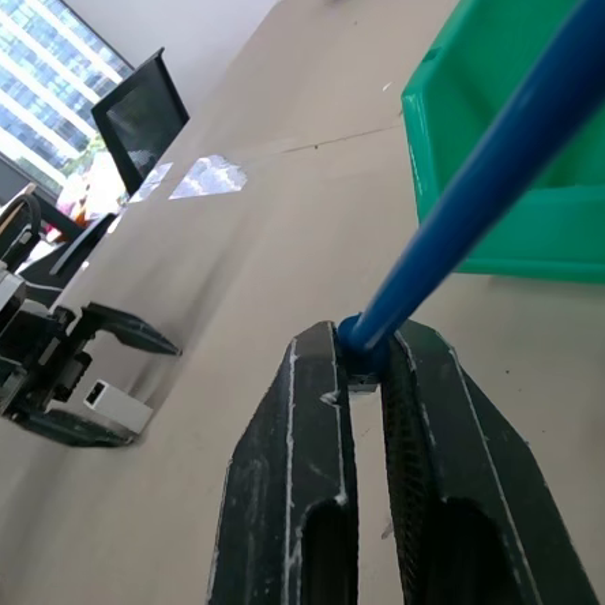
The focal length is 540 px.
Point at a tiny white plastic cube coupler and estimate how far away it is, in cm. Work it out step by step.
Position in the image: (105, 399)
Edges: (90, 390), (146, 421)
Size in pixels = √((146 − 90)² + (421 − 390)²) = 64 px
Real size ≈ 3.6 cm
Depth = focal length × real size ÷ size in pixels = 540 × 3.6 ÷ 64 = 30.4 cm
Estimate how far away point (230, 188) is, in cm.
44.7
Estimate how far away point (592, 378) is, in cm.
15.5
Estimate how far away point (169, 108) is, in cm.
102.8
